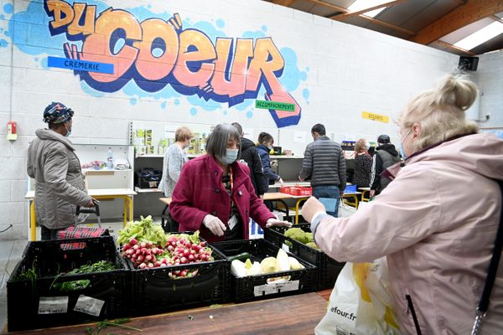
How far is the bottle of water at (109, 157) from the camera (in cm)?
538.3
